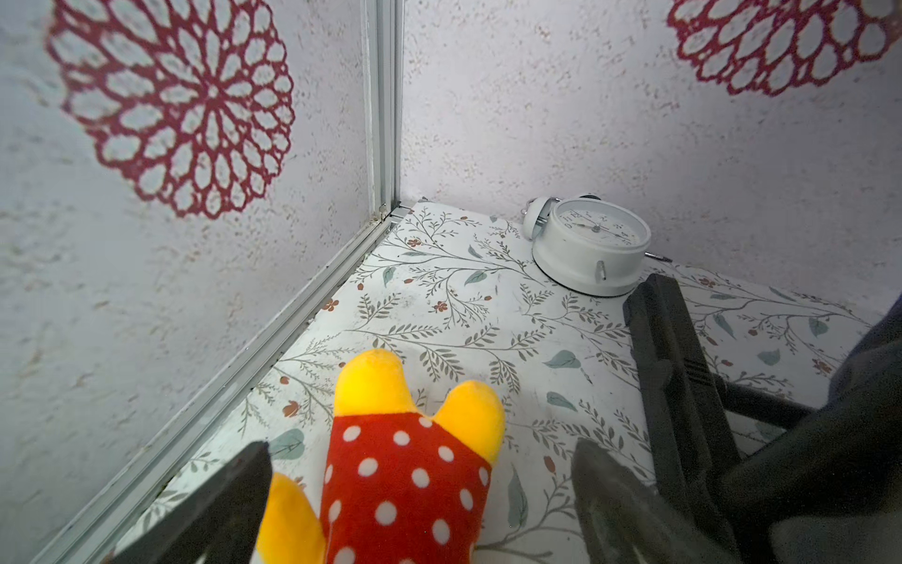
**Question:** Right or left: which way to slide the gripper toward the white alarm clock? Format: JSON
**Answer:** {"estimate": "right"}

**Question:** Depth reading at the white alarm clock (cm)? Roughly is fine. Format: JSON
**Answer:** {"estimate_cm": 32}

